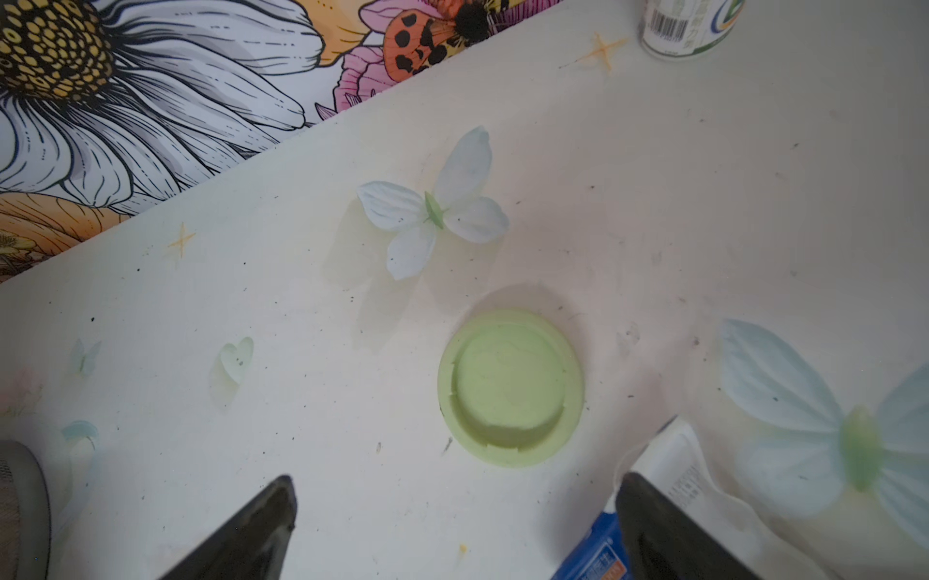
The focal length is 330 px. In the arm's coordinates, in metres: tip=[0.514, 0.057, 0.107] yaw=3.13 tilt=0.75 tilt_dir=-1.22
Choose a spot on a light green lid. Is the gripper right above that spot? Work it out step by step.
Light green lid: pixel (511, 387)
Going straight down, the gripper lands at: (510, 439)
Error right in the picture ≈ 0.001 m
Error up in the picture ≈ 0.026 m
Picture right, in the arm's axes = (cos(yaw), sin(yaw)) = (cos(3.13), sin(3.13)) = (-1.000, 0.012)
Picture up, in the arm's axes = (-sin(yaw), cos(yaw)) = (-0.012, -1.000)
Move = error right × picture right + error up × picture up = 0.001 × (-1.000, 0.012) + 0.026 × (-0.012, -1.000) = (-0.001, -0.026) m
New position = tip + move = (0.514, 0.057) + (-0.001, -0.026) = (0.513, 0.031) m
Length of the move = √((-0.001)² + (-0.026)²) = 0.026 m
Lined up (within 0.02 m)? 0.026 ≥ 0.02, so no
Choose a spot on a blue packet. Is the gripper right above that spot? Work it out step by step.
Blue packet: pixel (593, 552)
Going straight down, the gripper lands at: (510, 439)
Error right in the picture ≈ 0.038 m
Error up in the picture ≈ -0.038 m
Picture right, in the arm's axes = (cos(yaw), sin(yaw)) = (cos(3.13), sin(3.13)) = (-1.000, 0.012)
Picture up, in the arm's axes = (-sin(yaw), cos(yaw)) = (-0.012, -1.000)
Move = error right × picture right + error up × picture up = 0.038 × (-1.000, 0.012) + (-0.038) × (-0.012, -1.000) = (-0.038, 0.038) m
New position = tip + move = (0.514, 0.057) + (-0.038, 0.038) = (0.476, 0.095) m
Length of the move = √((-0.038)² + 0.038²) = 0.054 m
Lined up (within 0.02 m)? 0.054 ≥ 0.02, so no
